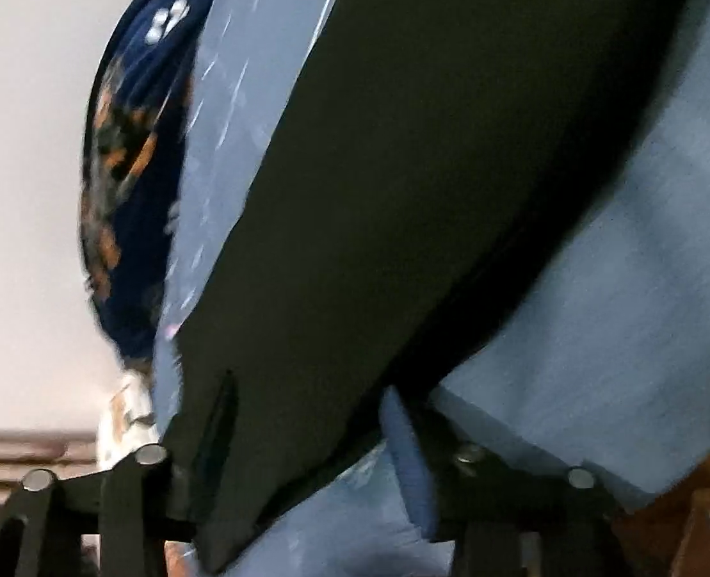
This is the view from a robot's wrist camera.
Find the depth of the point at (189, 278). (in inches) 17.7
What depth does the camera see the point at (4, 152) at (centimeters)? 47.6
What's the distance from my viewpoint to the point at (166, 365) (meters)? 0.623
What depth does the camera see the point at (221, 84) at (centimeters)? 33.8
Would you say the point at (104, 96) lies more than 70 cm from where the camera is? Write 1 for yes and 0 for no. 0
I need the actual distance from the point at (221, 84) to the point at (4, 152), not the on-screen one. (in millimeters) 528
